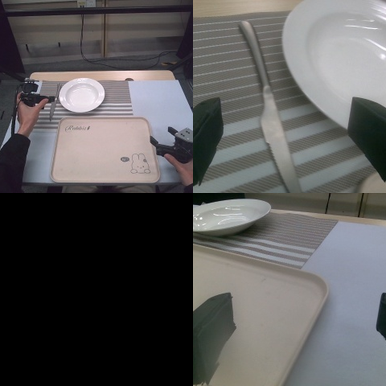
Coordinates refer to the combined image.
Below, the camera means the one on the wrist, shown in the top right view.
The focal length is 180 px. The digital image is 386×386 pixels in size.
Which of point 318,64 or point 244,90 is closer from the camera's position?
point 244,90

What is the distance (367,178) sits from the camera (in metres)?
0.175

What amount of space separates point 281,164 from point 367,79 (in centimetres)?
14.9

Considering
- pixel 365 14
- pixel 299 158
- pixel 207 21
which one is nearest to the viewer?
pixel 299 158

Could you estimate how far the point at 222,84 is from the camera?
184mm

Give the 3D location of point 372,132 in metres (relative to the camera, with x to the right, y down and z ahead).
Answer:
(0.038, 0.017, 0.085)

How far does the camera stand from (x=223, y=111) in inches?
6.75

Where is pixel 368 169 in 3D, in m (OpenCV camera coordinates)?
(0.079, 0.073, 0.185)

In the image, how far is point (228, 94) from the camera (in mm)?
181

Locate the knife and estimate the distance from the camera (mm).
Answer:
(272, 116), 182 mm

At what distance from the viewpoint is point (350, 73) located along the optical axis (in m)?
0.230

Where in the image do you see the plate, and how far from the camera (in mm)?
[364, 60], 245 mm

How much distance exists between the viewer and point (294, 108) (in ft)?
0.636

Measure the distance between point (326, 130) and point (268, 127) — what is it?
62 mm

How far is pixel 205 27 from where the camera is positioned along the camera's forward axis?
0.690 ft

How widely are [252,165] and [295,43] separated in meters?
0.134

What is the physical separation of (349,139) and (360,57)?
0.116m

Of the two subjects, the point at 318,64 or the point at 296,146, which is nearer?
the point at 296,146

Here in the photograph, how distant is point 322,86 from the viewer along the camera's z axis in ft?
0.605
